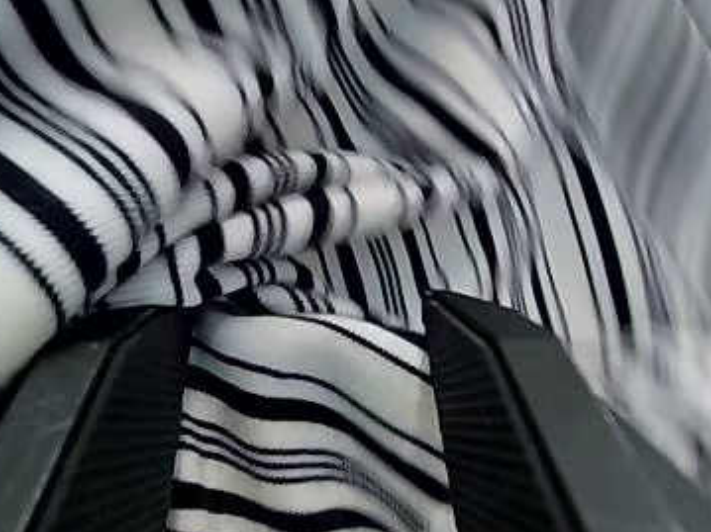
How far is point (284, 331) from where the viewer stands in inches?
3.84

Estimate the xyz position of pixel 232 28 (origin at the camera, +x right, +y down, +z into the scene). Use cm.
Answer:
(-2.0, -3.8, 9.6)

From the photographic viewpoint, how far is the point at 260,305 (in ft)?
0.333

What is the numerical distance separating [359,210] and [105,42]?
0.051 m

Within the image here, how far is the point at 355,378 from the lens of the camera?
0.327ft

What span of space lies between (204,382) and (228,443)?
1.0 centimetres

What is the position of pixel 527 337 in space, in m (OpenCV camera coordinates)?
(0.021, 0.009, 0.076)

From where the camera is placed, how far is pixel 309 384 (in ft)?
0.321

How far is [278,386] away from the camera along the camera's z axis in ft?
0.316

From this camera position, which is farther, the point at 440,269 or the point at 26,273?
the point at 440,269

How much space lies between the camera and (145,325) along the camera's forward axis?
2.89 inches

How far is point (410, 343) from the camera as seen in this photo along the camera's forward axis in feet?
0.359

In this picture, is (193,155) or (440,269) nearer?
(193,155)

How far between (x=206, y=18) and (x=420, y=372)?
0.068m

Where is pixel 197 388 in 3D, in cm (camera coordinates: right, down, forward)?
(-2.6, 2.0, 9.6)

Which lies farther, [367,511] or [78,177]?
[367,511]

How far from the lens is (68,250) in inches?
2.70

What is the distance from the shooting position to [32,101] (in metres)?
0.073

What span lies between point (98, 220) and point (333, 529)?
0.201 feet
